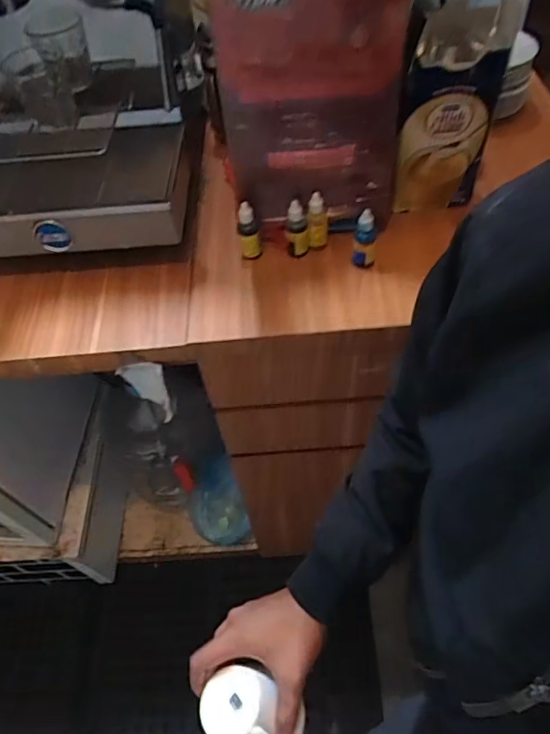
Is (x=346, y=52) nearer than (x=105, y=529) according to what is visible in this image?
Yes

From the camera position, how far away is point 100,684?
1.341m

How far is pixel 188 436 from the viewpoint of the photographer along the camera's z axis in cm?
164.8

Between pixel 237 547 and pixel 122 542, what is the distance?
1.075ft

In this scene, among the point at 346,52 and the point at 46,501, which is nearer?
the point at 346,52

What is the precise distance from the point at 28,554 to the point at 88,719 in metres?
0.456

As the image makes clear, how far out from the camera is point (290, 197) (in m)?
0.703

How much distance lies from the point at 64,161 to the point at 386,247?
0.477 m

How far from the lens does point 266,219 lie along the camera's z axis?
729mm

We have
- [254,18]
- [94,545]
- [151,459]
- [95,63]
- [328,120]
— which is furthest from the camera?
[94,545]

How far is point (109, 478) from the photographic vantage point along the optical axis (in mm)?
1376

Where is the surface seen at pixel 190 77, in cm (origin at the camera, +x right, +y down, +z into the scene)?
(-15.4, -53.1, 95.1)

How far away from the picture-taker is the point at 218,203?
0.844 meters

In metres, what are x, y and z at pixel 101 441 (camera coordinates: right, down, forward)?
(-0.451, 0.193, 1.344)

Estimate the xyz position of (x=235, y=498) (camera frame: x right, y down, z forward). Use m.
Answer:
(-0.097, 0.327, 1.284)

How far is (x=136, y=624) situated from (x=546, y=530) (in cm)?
144.6

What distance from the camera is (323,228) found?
2.347ft

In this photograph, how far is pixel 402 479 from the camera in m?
0.492

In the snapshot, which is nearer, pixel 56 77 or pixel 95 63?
pixel 56 77

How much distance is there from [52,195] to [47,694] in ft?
4.186

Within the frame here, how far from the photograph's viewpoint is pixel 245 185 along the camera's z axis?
673 millimetres

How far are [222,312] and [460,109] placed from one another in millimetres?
396

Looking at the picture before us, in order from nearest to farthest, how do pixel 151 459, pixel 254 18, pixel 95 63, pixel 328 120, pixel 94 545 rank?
pixel 254 18 < pixel 328 120 < pixel 95 63 < pixel 151 459 < pixel 94 545
